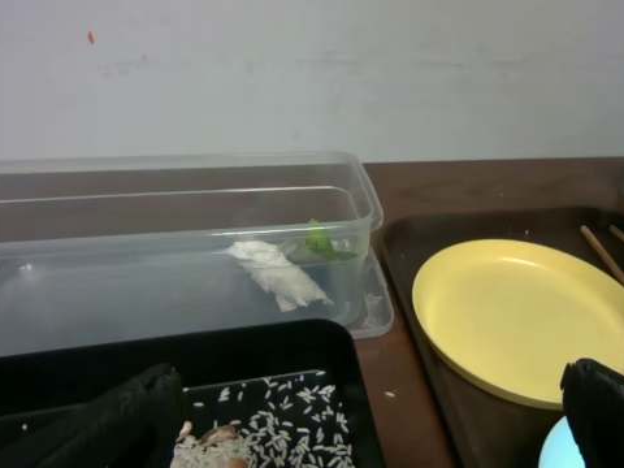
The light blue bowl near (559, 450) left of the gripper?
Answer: no
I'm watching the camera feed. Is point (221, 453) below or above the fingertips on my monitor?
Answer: below
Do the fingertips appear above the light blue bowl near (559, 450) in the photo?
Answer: yes
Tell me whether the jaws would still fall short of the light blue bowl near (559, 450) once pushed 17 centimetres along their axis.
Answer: no
